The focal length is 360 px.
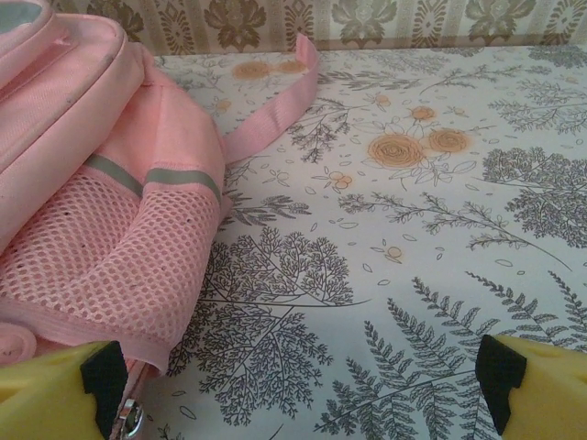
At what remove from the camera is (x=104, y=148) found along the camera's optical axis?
0.578ft

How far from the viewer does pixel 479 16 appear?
1.253 feet

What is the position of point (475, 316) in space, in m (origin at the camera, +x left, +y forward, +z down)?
(-0.089, 0.176, 0.048)

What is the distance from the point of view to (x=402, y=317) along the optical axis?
178mm

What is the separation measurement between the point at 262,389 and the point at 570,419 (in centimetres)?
12.1

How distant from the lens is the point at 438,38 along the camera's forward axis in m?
0.400

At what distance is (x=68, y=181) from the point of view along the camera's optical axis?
0.517ft

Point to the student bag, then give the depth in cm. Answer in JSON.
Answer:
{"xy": [110, 229], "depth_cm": 15.6}

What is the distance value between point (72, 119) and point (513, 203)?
0.814 ft

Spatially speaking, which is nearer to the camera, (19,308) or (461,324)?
(19,308)

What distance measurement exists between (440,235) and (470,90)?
0.578 ft

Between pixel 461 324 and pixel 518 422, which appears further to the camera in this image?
pixel 461 324

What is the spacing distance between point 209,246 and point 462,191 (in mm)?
166

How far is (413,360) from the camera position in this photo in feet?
0.537

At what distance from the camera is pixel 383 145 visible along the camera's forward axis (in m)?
0.269

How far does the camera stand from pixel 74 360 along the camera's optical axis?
0.078 metres

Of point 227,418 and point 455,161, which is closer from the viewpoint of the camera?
point 227,418

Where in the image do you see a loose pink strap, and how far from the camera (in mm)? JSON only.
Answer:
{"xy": [271, 115], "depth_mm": 277}

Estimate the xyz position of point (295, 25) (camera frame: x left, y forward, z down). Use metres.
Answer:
(0.000, 0.398, -0.218)
